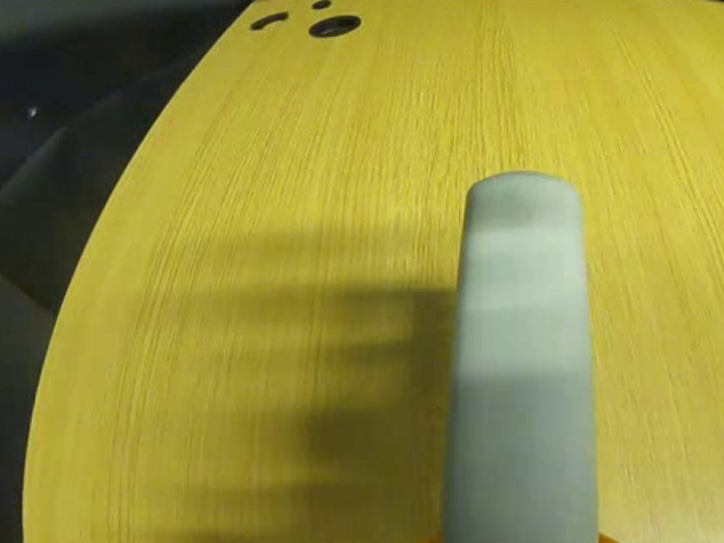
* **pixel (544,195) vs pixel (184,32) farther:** pixel (184,32)
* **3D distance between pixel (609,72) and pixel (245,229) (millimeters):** 298
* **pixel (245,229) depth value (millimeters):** 303
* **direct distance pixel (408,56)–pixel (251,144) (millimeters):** 152
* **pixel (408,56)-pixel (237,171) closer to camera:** pixel (237,171)
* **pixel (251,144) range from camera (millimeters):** 352
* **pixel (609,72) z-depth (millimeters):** 340
